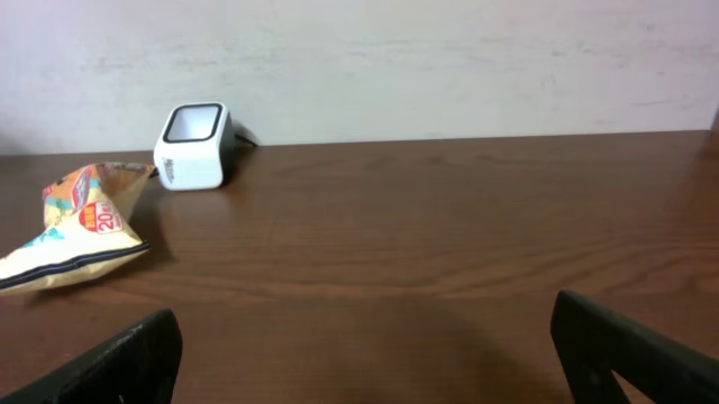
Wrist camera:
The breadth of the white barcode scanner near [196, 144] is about 10.3 cm.
